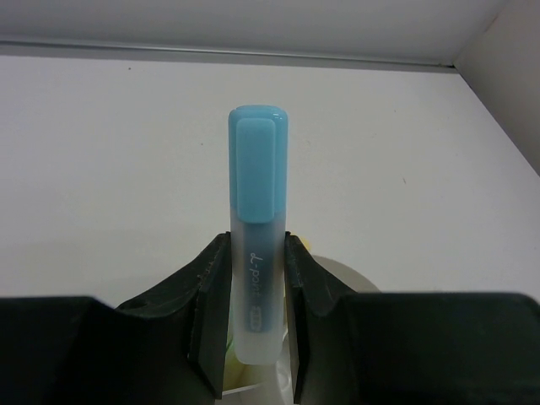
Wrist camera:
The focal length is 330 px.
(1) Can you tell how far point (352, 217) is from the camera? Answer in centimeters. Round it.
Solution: Roughly 37cm.
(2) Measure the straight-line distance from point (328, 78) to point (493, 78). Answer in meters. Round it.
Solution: Roughly 0.37m in a straight line.
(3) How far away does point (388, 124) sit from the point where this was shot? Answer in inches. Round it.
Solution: Approximately 19in.
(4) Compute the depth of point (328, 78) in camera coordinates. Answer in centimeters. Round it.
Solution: It's 49cm away.
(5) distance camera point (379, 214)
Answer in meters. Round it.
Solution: About 0.39m from the camera.
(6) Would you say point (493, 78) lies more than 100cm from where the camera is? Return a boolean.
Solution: False
